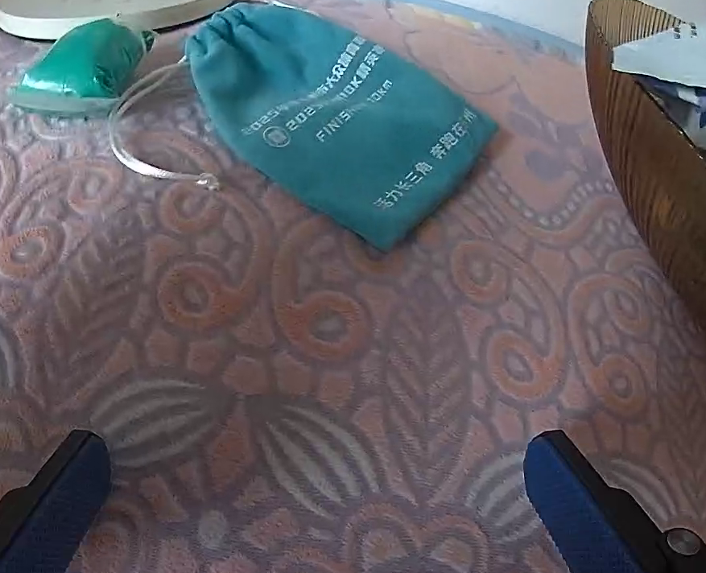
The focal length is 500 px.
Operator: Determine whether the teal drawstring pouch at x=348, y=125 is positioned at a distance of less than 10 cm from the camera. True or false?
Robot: False
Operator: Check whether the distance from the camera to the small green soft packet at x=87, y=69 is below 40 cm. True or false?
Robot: True
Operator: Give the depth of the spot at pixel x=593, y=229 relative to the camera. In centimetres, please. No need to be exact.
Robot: ~19 cm
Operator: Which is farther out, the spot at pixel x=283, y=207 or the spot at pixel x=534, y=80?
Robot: The spot at pixel x=534, y=80
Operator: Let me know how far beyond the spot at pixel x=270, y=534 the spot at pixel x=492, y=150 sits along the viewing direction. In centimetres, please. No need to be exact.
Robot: ~10 cm
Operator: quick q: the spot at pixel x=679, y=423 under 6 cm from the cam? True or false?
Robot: False
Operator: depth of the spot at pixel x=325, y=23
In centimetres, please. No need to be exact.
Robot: ~19 cm
